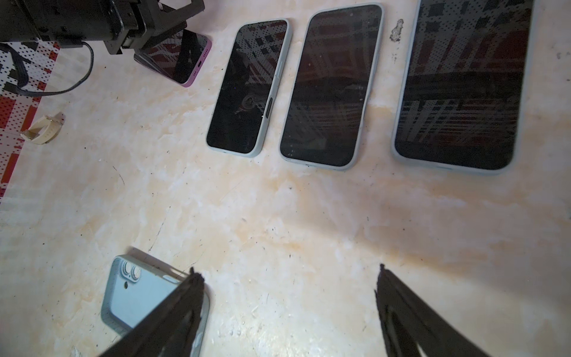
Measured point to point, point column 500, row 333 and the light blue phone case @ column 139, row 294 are 328 mm apart.
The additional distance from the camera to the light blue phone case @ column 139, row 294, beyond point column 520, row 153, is 101 mm.
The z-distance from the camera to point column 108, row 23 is 199 mm.
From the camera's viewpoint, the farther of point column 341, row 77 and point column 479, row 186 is point column 341, row 77.
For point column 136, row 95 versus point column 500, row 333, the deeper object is point column 136, row 95.
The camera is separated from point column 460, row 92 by 145 mm.
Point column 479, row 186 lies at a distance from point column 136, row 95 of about 437 mm.
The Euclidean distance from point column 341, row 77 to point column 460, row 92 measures 89 mm.
